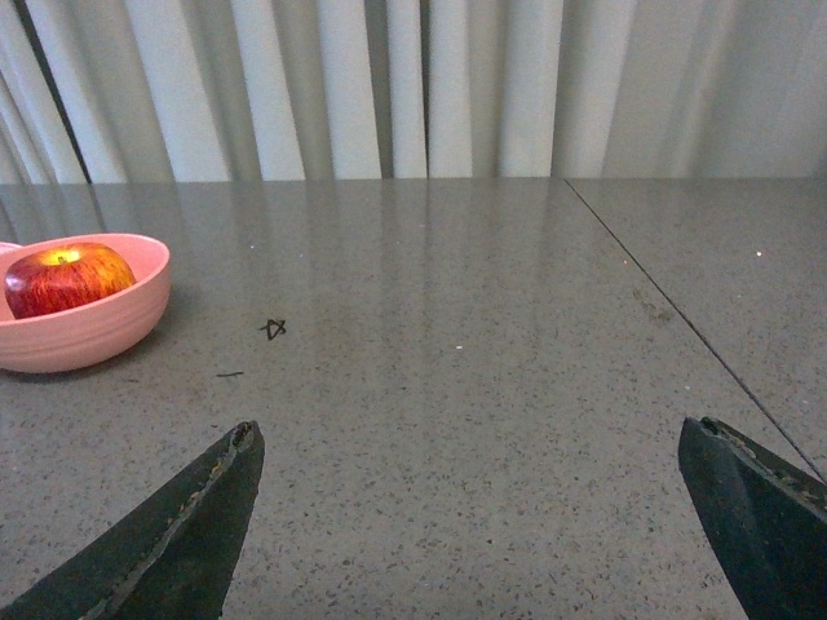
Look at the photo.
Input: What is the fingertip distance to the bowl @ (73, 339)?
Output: I'd put it at 28.7 centimetres.
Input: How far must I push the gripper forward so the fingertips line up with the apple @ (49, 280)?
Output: Approx. 21.9 centimetres.
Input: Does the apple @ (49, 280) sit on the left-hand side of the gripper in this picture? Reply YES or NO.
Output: YES
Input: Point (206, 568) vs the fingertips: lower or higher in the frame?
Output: Point (206, 568) is lower in the frame.
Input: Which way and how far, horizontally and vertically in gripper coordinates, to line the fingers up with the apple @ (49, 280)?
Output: It's 24.3 centimetres left and 7.5 centimetres down in the gripper's frame.
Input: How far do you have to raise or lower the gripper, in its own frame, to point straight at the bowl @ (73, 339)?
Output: The gripper's vertical error to the bowl @ (73, 339), expressed in its own frame, is 9.1 centimetres down.
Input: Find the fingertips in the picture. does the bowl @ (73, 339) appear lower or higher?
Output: In the picture, the bowl @ (73, 339) appears higher than the fingertips.
